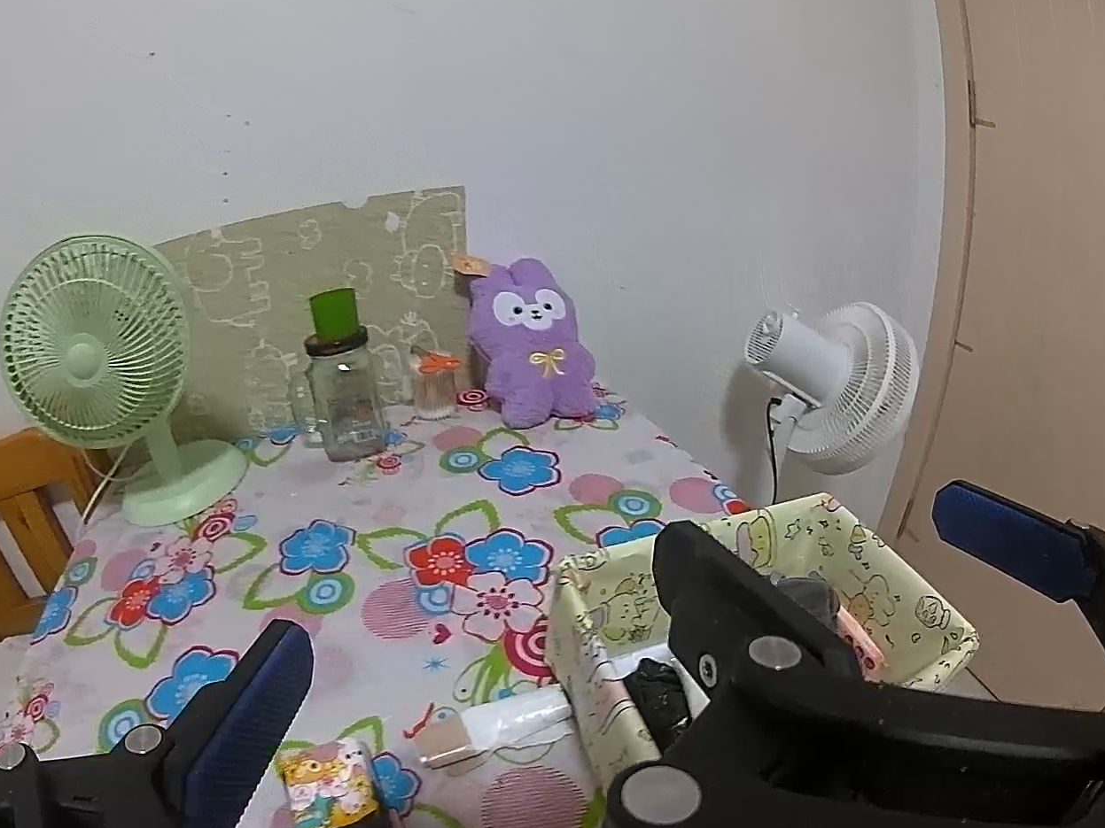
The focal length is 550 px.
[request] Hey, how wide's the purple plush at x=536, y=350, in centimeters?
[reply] Around 12.3 centimeters.
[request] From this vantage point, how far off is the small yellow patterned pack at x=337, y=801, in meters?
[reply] Around 0.237 meters.
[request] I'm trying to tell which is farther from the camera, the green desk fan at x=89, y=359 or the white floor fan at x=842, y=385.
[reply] The white floor fan.
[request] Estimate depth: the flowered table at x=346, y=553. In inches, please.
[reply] Around 18.0 inches.
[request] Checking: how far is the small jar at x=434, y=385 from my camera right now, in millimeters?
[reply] Around 659 millimeters.
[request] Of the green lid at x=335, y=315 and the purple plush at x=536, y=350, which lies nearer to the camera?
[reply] The green lid.
